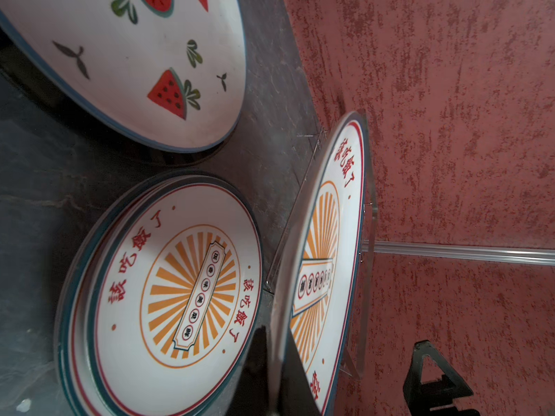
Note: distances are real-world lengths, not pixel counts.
How far are point (x=144, y=399) and point (x=460, y=39) from each other?
Answer:
61.8 centimeters.
What's the camera depth reading for point (x=144, y=399)?
Answer:
15.8 centimeters.
How far away from the viewer does point (x=179, y=298) sit?
Answer:
19.3 centimeters.
I want to know how far point (x=65, y=340) is from the camera.
Answer:
12.0 centimeters.
